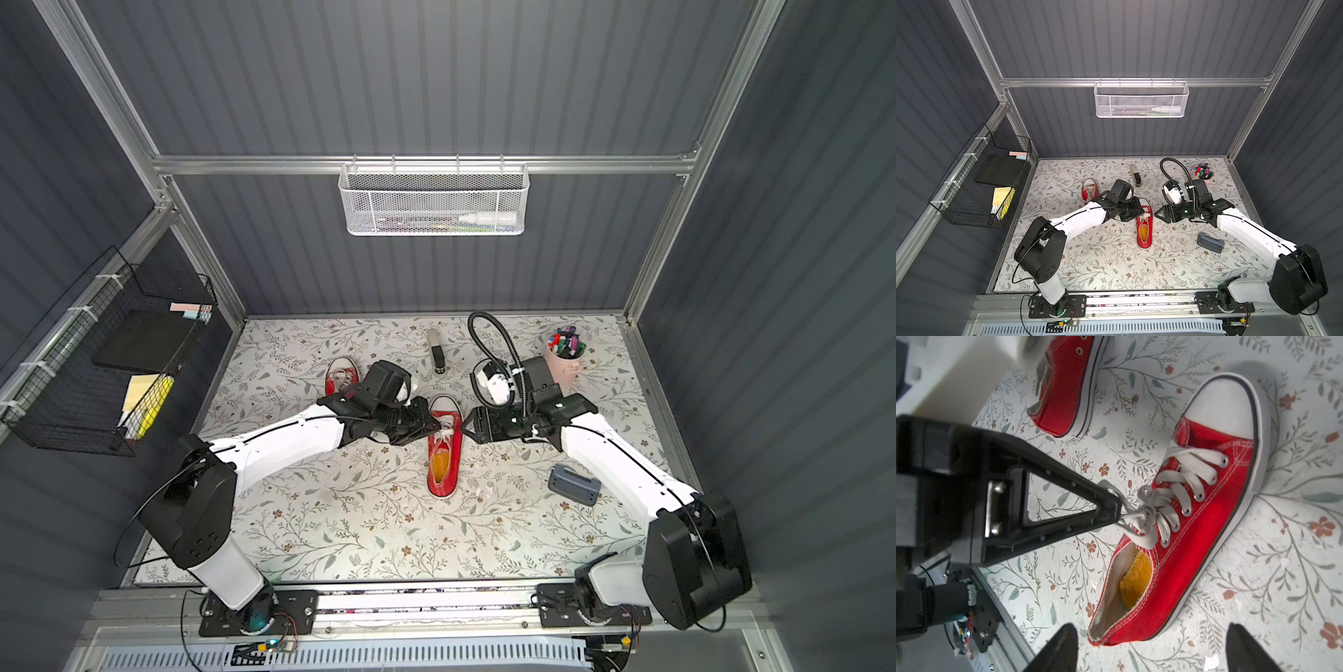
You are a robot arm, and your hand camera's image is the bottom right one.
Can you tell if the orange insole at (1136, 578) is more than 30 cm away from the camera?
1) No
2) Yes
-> 1)
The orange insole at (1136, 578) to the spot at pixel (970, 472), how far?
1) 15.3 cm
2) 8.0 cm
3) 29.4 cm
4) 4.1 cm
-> 1)
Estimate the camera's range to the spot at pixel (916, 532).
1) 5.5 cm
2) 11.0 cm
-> 2)
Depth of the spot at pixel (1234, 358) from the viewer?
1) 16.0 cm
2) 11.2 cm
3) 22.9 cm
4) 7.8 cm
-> 3)
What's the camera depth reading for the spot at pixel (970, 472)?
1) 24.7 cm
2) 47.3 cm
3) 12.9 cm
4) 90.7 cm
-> 3)
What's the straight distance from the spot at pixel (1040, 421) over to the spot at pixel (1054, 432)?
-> 2.2 cm.
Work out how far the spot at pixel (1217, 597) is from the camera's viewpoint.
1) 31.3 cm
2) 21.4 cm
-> 2)
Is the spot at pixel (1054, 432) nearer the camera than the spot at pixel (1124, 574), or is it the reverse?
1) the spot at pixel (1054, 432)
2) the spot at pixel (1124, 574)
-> 2)
